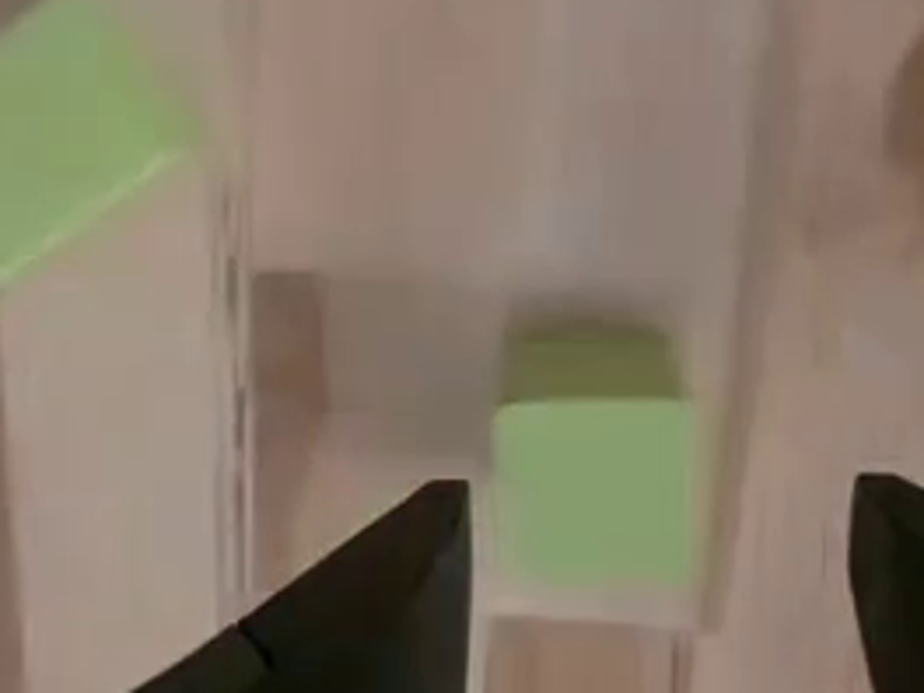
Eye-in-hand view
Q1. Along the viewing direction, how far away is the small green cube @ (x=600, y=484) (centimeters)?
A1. 17.3 centimeters.

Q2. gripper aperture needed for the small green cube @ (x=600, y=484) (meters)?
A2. 0.030 meters.

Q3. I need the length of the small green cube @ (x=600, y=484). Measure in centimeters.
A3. 4.2 centimeters.

